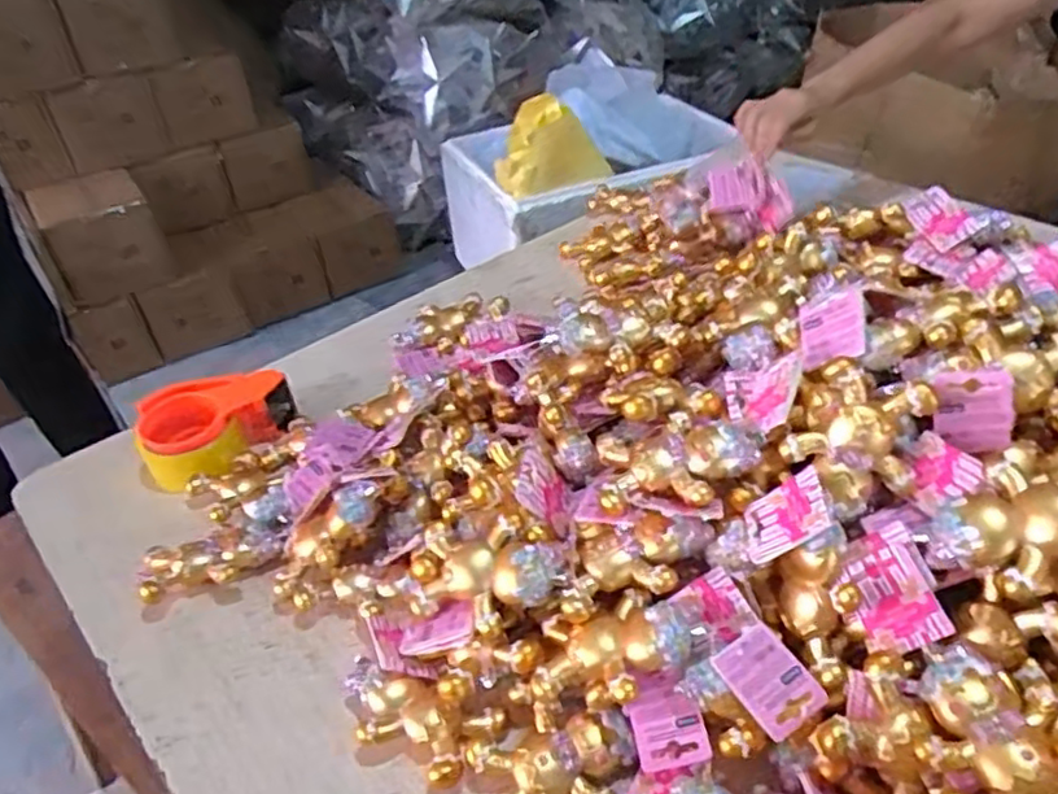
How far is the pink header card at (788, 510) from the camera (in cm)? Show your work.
Edge pixels: (747, 543), (824, 493)
Real span ≈ 5.8 cm
Apparent span = √((824 - 747)² + (543 - 493)²) = 92 px
Focal length ≈ 780 px
Distance = focal length × real span / apparent span = 780 × 5.8 / 92 = 49.2 cm
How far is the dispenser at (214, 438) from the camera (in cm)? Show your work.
Edge pixels: (137, 453), (289, 386)
Real span ≈ 16.6 cm
Apparent span = √((289 - 137)² + (453 - 386)²) = 166 px
Distance = focal length × real span / apparent span = 780 × 16.6 / 166 = 78.0 cm
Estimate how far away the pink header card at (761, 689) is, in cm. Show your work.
Edge pixels: (732, 640), (803, 725)
Real span ≈ 6.7 cm
Apparent span = √((803 - 732)² + (725 - 640)²) = 111 px
Distance = focal length × real span / apparent span = 780 × 6.7 / 111 = 47.1 cm
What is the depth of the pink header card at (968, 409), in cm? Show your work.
Edge pixels: (974, 369), (974, 454)
Real span ≈ 5.5 cm
Apparent span = 454 - 369 = 85 px
Distance = focal length × real span / apparent span = 780 × 5.5 / 85 = 50.5 cm
